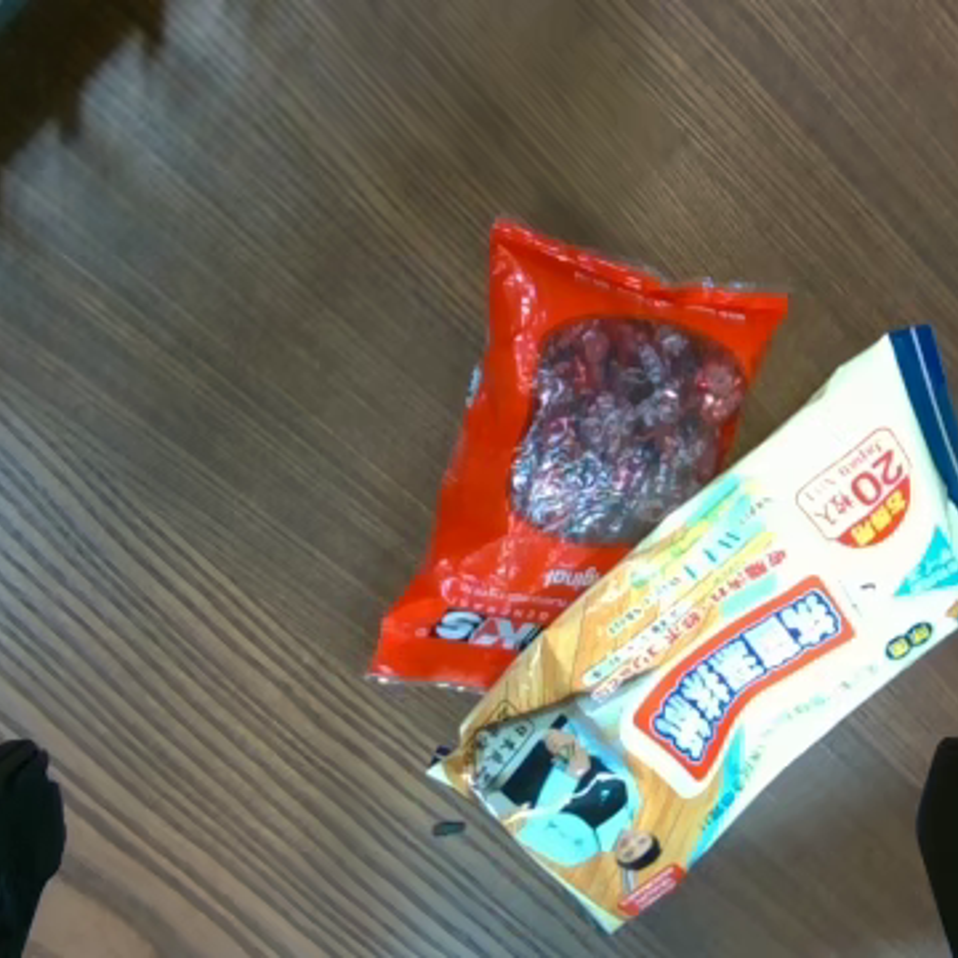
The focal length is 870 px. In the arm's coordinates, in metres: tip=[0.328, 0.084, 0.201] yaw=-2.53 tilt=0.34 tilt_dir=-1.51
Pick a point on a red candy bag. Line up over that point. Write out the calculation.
Red candy bag: at (624, 357)
Spot straight below the gripper: (376, 476)
Gap right in the image ≈ 0.077 m
Gap up in the image ≈ 0.042 m
Image right, in the arm's axes = (cos(yaw), sin(yaw)) = (cos(-2.53), sin(-2.53)) = (-0.819, -0.574)
Image up, in the arm's axes = (-sin(yaw), cos(yaw)) = (0.574, -0.819)
Move = gap right * image right + gap up * image up = 0.077 * (-0.819, -0.574) + 0.042 * (0.574, -0.819) = (-0.039, -0.079) m
Target = tip + move = (0.328, 0.084) + (-0.039, -0.079) = (0.289, 0.005) m
Length of the move = sqrt((-0.039)^2 + (-0.079)^2) = 0.088 m
Lined up to begin with (within 0.02 m)? 0.088 >= 0.02, so no
